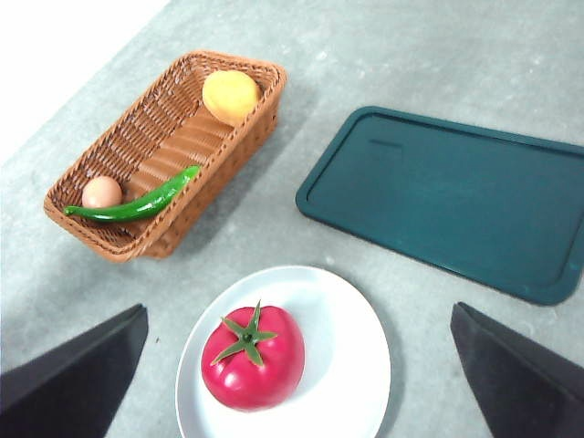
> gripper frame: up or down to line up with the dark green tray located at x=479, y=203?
down
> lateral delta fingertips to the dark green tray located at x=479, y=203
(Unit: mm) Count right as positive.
164
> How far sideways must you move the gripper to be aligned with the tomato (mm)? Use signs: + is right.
-35
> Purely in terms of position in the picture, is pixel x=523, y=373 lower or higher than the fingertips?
lower
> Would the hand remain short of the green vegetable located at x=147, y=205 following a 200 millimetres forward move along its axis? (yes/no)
yes
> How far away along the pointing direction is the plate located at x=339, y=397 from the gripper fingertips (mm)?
148
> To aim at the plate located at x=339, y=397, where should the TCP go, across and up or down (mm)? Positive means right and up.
(31, -177)
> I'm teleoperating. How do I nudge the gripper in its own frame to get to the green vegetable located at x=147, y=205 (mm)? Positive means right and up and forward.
(-172, -84, 335)
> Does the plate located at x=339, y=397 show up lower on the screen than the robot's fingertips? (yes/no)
yes
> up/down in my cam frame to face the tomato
down
